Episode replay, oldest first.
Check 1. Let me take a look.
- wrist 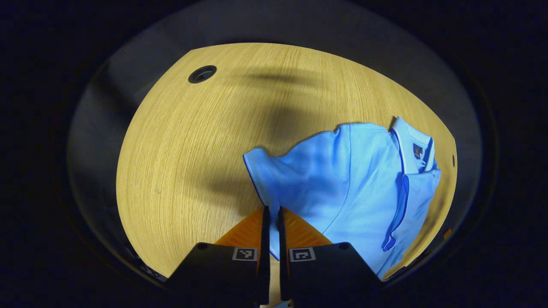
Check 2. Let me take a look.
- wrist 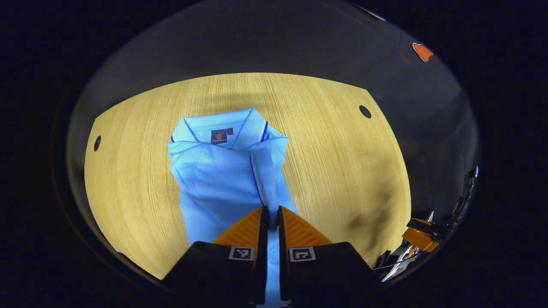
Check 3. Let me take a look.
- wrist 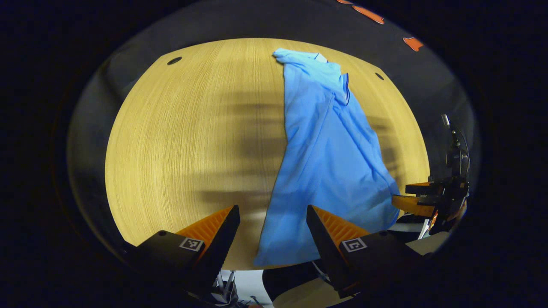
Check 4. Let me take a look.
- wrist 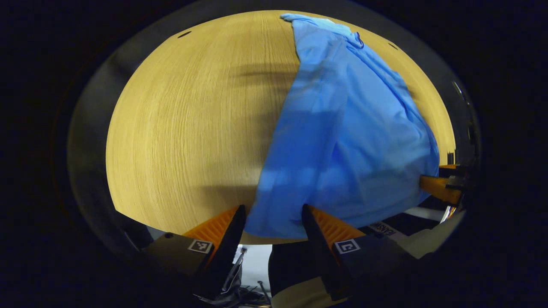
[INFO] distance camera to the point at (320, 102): 156 mm.
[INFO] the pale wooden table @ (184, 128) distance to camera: 151 mm.
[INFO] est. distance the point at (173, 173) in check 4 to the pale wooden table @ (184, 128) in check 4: 69 mm.
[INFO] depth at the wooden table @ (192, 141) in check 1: 164 mm.
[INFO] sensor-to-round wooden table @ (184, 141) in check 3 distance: 196 mm.
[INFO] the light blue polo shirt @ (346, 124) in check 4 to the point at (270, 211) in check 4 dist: 153 mm.
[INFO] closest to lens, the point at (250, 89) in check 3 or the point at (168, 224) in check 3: The point at (168, 224) in check 3.
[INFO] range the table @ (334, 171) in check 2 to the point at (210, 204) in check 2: 221 mm.
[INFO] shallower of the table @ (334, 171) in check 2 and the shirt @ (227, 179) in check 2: The shirt.
